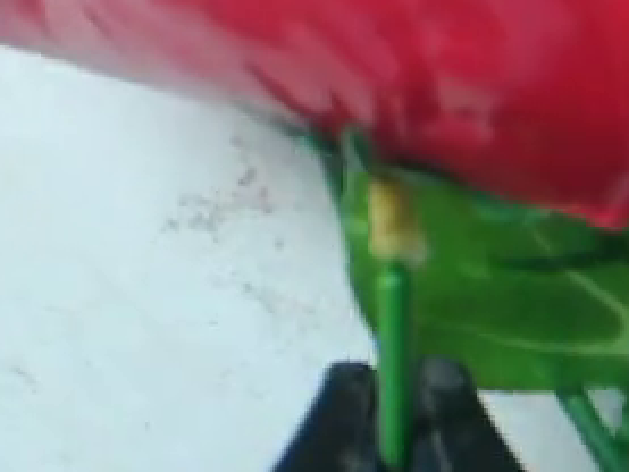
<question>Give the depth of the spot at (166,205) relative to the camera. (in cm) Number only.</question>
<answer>18</answer>
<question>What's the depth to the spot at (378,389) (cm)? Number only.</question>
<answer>11</answer>
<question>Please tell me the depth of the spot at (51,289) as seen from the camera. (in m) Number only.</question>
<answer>0.19</answer>
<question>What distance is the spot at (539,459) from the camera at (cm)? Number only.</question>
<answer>17</answer>
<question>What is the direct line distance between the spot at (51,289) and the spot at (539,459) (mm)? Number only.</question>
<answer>85</answer>
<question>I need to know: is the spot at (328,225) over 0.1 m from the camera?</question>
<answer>yes</answer>
